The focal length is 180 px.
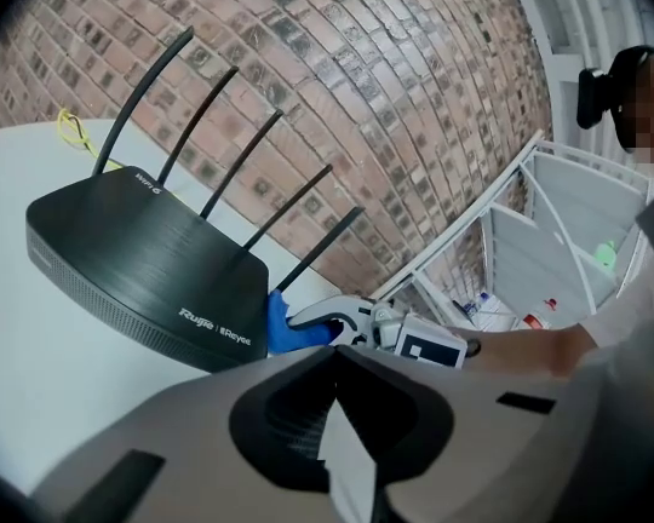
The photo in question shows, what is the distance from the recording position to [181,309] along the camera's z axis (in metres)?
0.13

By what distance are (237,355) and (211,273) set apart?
95mm

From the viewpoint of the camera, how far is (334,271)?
64.0 cm

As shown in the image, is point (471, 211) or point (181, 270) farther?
point (471, 211)

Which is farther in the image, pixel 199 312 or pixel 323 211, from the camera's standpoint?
pixel 323 211

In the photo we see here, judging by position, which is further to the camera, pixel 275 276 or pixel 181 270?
pixel 275 276

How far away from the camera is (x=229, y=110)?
307 mm

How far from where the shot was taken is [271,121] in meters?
0.20

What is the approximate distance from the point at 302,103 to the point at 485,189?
79.4 cm

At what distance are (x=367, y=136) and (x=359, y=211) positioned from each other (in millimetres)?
315

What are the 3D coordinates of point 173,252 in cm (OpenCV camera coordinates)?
(-15.6, -0.7, 15.7)

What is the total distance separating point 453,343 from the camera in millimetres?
136

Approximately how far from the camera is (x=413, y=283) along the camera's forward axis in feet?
2.29

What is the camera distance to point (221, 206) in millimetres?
396

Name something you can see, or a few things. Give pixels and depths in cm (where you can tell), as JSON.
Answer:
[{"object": "router", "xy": [141, 253]}, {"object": "cloth", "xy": [280, 334], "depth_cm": 20.2}]

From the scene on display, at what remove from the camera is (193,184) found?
0.35 m

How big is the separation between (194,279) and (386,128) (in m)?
0.54

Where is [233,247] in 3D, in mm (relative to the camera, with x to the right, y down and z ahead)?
(-136, -19, 249)
